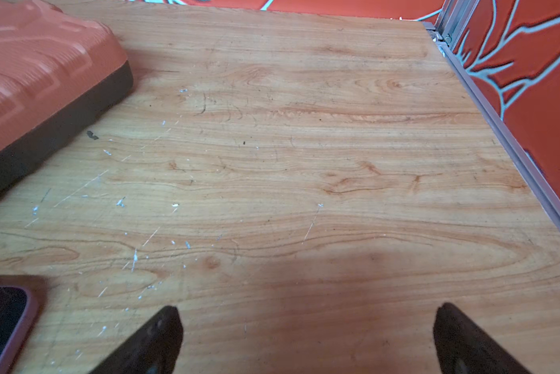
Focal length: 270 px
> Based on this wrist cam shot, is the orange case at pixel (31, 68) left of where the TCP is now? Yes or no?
yes
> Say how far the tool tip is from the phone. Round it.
approx. 17 centimeters
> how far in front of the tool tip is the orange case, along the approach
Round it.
approx. 12 centimeters
